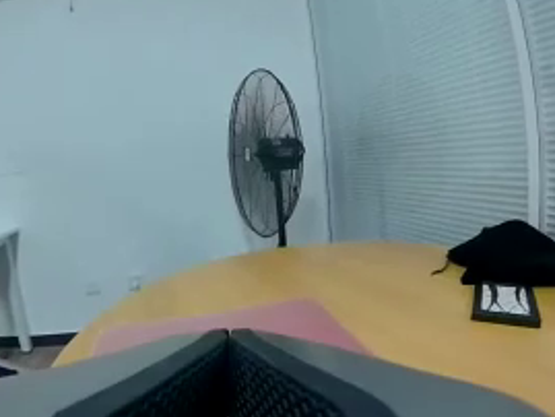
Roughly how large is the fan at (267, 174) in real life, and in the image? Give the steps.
Physical size ≈ 76.9 cm
Endpoints: (267, 71), (267, 236)
Size in the image = 236 - 71 = 165 px
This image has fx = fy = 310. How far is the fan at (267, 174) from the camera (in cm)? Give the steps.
Distance from the camera = focal length · physical size / size in the image = 310 · 76.9 / 165 = 144.5 cm
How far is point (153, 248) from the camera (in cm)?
164.8
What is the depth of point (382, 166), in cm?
117.8
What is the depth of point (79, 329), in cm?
156.8
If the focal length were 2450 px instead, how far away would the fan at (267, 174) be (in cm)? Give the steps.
Distance from the camera = focal length · physical size / size in the image = 2450 · 76.9 / 165 = 1141.8 cm
